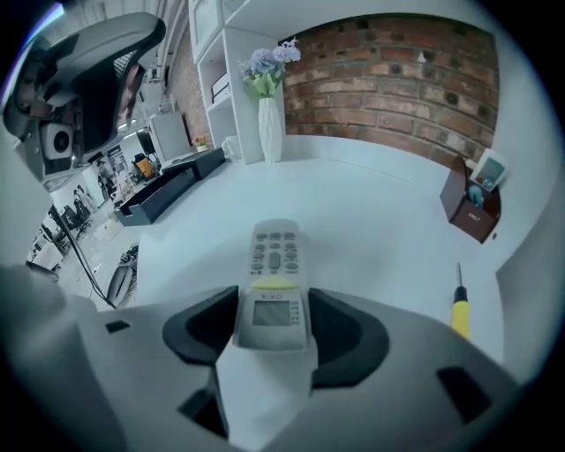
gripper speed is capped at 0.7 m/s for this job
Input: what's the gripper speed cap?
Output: 0.7 m/s
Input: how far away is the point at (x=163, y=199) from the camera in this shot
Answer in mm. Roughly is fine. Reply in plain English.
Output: It's 259 mm away.
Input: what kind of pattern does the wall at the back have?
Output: it has a brick pattern with pale mortar lines.
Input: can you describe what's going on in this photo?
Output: a gripper is holding a remote control over a white surface, with a vase of flowers standing further back. a small brown box and a tool with a yellow and black handle are off to the right. behind it all there's a brick wall, and a cluttered room opens up on the left.
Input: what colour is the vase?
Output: the vase is white.
